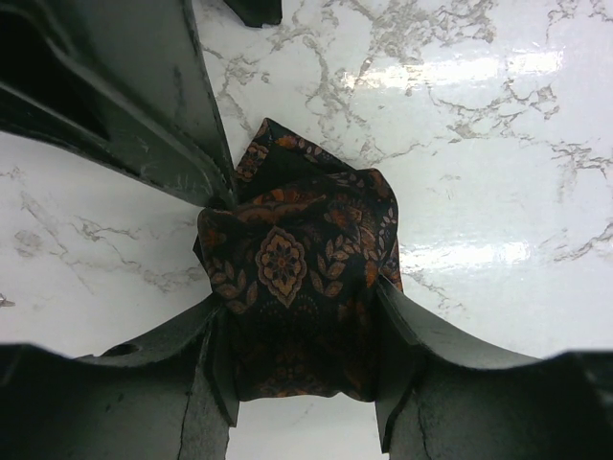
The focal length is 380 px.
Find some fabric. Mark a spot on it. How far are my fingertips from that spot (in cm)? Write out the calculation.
Where the fingertips would meet: pixel (307, 278), depth ≈ 14.9 cm
Fabric: pixel (294, 261), depth ≈ 11.1 cm
Forward = object depth - fingertip depth = 11.1 - 14.9 = -3.8 cm
Right of the fingertips ≈ -0.4 cm
Down from the fingertips ≈ -1.0 cm
Straight-line distance = sqrt(forward^2 + right^2 + down^2) = sqrt((-3.8)^2 + (-0.4)^2 + (-1.0)^2) = 3.9 cm
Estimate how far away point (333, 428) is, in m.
0.181
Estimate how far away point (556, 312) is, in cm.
16.3
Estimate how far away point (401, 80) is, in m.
0.144
